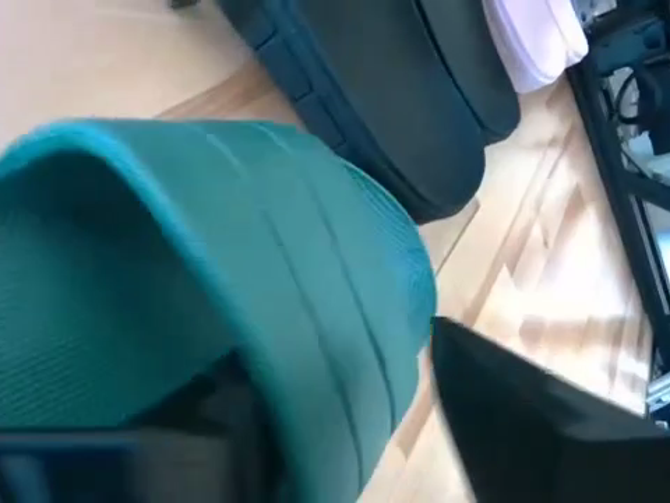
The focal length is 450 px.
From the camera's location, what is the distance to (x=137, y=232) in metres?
0.124

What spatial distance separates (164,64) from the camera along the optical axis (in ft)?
0.504

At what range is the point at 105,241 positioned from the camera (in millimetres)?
120

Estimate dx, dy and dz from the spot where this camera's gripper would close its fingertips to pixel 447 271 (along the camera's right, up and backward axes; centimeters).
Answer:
(5.5, 0.9, -14.2)

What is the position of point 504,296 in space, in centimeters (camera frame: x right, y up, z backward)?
(11.0, -3.0, -29.7)

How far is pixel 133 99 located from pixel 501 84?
0.230m

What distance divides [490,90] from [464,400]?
236 millimetres

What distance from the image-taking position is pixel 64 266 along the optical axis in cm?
11.3

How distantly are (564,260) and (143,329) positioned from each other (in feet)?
1.241

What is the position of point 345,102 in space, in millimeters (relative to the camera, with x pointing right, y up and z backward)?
(4, 60, -184)

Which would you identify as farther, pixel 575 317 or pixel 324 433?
pixel 575 317

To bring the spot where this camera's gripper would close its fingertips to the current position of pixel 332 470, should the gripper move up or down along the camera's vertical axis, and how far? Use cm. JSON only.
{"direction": "down", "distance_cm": 2.3}

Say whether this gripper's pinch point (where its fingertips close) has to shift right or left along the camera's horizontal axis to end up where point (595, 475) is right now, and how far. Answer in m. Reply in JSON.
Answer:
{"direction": "right", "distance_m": 0.023}

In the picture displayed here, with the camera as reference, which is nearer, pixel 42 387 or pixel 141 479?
pixel 141 479

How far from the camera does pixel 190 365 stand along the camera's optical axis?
129 mm

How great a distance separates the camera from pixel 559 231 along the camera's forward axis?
0.404 metres

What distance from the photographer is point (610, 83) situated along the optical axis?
485mm

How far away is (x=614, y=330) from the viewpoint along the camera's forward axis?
0.476m

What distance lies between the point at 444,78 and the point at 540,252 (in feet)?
0.606

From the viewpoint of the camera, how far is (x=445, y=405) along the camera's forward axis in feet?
0.310

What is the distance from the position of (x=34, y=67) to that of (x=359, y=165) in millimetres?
120

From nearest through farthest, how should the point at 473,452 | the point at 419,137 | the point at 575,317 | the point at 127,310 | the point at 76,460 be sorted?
the point at 76,460, the point at 473,452, the point at 127,310, the point at 419,137, the point at 575,317

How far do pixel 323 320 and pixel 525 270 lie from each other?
277mm

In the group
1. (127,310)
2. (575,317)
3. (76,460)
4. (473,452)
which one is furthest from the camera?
(575,317)

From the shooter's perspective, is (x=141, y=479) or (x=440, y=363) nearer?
(x=141, y=479)

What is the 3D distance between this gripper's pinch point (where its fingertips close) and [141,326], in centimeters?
6.3

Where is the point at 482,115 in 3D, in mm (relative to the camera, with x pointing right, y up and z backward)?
(84, 77, -260)
